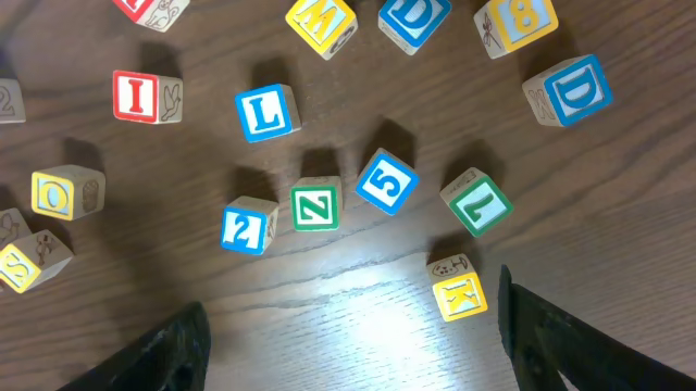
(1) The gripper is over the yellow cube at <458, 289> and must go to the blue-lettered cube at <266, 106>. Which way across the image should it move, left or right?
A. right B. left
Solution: B
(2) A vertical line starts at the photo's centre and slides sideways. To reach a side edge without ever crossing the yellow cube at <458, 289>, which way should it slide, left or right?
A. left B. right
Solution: A
